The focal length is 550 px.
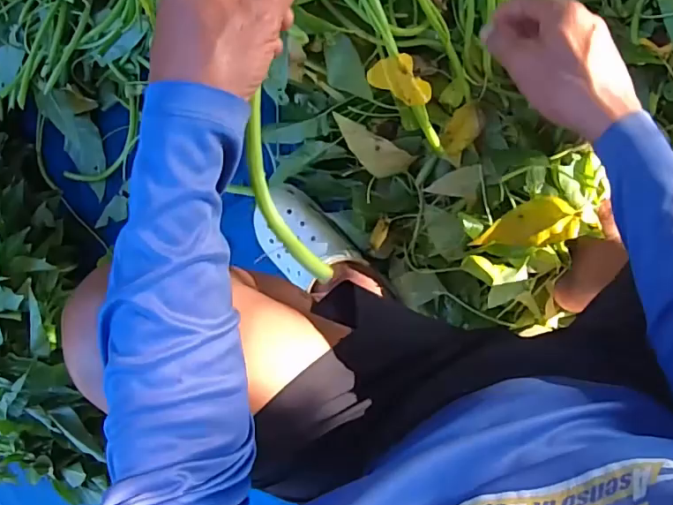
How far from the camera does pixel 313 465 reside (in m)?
0.445

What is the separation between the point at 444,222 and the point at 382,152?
11.7 centimetres

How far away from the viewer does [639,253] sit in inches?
13.13

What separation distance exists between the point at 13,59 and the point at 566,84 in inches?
30.18

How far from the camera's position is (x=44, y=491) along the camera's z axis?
0.906 m

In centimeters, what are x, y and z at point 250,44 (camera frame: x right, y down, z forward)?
(-5.0, -11.5, 28.6)

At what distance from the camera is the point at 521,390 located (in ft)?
1.107

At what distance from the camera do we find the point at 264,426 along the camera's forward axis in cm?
41.6

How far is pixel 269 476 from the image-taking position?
17.01 inches

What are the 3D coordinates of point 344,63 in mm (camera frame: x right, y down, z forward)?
(5, -208, 575)

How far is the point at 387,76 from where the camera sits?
0.544 metres

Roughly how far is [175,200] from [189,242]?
0.090ft

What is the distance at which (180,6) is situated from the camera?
28.0 cm

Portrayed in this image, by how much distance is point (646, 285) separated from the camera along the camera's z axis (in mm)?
334

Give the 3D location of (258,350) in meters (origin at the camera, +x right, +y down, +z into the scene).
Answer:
(-0.062, 0.076, 0.417)
